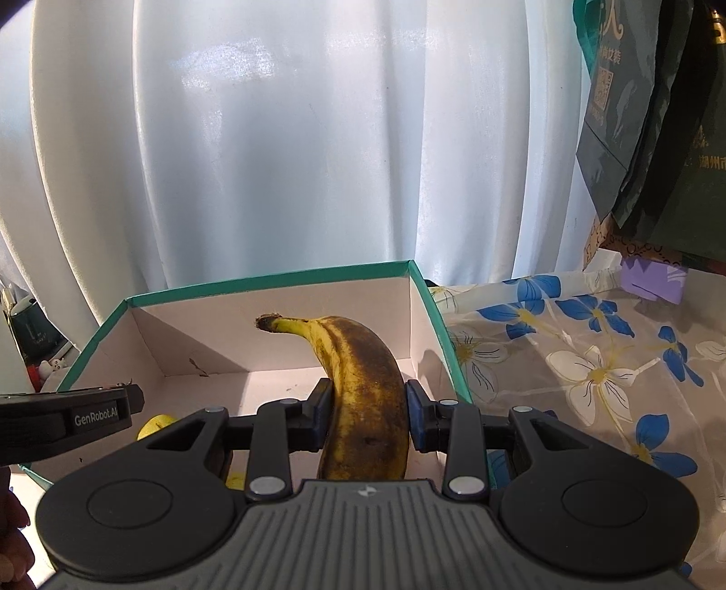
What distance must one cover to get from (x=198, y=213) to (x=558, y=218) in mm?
504

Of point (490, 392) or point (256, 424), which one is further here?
point (490, 392)

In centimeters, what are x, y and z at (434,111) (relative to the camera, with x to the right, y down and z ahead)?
(7.9, -23.1, 34.8)

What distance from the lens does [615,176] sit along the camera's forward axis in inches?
8.62

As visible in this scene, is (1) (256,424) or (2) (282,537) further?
(1) (256,424)

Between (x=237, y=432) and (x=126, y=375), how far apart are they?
0.274 m

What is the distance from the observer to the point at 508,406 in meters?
0.273

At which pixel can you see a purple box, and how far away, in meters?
(654,279), 0.263 meters

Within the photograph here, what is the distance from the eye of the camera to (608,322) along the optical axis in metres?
0.344

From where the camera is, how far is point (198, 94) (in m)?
0.285

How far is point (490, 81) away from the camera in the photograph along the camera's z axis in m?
0.315

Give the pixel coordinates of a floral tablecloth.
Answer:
(590,363)

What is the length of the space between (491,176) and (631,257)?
0.663ft

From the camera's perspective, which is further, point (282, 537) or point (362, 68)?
point (362, 68)

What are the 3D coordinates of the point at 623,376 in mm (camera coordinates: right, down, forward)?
(268, 73, 275)

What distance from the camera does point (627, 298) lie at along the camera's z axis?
0.377 meters

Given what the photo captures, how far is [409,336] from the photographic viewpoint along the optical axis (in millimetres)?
322

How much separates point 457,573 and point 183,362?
1.182 ft

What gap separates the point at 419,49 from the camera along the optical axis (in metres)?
0.303

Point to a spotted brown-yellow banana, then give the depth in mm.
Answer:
[363, 400], 118 mm
